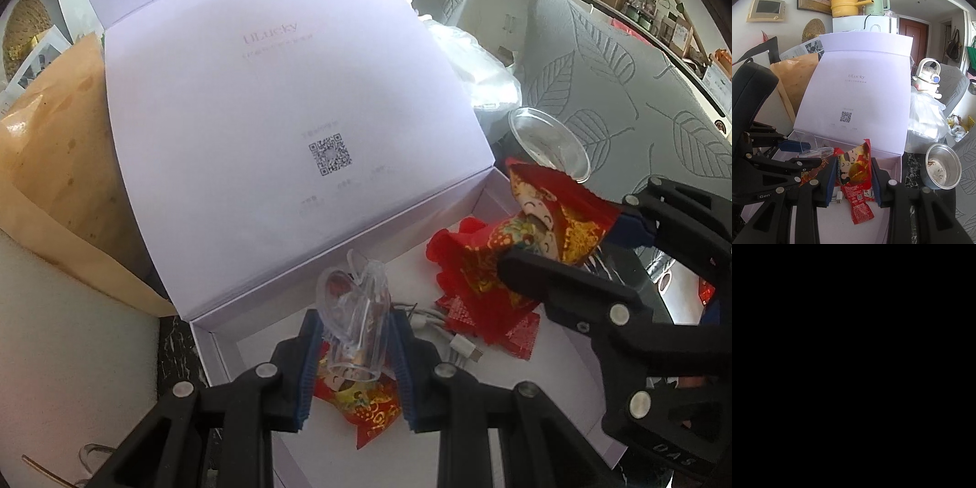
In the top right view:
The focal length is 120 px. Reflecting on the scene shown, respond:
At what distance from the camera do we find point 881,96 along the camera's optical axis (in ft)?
0.677

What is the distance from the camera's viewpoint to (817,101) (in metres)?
0.229

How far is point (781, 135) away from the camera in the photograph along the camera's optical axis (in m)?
0.147

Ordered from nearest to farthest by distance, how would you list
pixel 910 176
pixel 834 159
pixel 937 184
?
pixel 834 159, pixel 937 184, pixel 910 176

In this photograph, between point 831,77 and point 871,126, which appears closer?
point 871,126

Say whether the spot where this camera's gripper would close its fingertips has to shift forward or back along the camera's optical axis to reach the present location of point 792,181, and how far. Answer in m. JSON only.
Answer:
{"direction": "back", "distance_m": 0.040}

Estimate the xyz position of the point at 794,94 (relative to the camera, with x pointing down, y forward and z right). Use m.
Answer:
(-0.077, 0.277, -0.162)

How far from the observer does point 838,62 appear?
0.818 feet

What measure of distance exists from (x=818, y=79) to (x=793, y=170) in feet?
0.682

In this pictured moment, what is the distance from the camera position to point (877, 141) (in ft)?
0.620

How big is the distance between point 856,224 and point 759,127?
8.30 inches

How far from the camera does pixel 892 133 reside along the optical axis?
18.7 cm

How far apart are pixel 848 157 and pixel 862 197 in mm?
104

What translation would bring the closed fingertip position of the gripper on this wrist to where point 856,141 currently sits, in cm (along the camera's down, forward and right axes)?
(-1.2, 6.9, 0.4)

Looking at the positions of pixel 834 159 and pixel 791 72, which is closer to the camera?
pixel 834 159

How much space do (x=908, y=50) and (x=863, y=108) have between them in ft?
0.590

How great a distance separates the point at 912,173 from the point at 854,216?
147 millimetres

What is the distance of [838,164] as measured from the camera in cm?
11.0

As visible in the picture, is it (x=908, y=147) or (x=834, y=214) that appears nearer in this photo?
(x=834, y=214)

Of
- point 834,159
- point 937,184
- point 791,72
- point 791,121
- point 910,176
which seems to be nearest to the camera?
point 834,159

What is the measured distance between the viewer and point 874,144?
7.41 inches

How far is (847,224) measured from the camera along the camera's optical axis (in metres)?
0.131

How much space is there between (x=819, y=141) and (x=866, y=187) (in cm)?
12.4

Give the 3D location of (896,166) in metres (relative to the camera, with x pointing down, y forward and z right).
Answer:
(0.076, 0.177, 0.074)

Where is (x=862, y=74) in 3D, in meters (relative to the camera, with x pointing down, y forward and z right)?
(-0.100, 0.227, 0.017)

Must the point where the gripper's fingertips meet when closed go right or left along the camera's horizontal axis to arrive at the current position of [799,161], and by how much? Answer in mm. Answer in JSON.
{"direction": "left", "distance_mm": 66}

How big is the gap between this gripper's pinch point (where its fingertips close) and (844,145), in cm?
7.8
